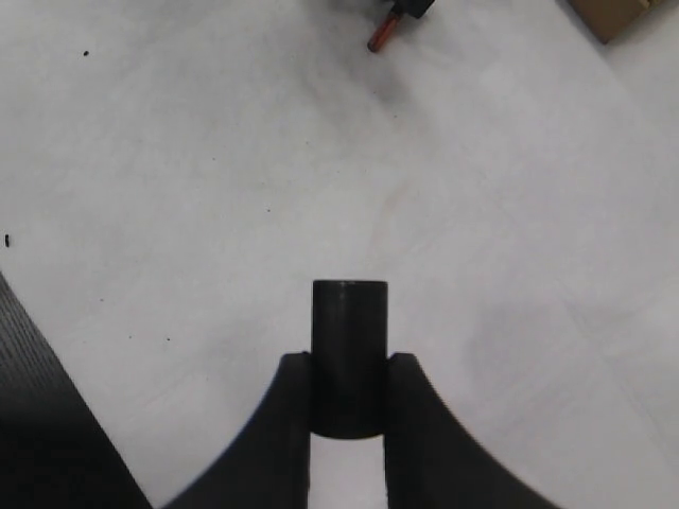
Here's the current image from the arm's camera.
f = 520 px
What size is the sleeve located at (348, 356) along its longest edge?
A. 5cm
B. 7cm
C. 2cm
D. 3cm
D

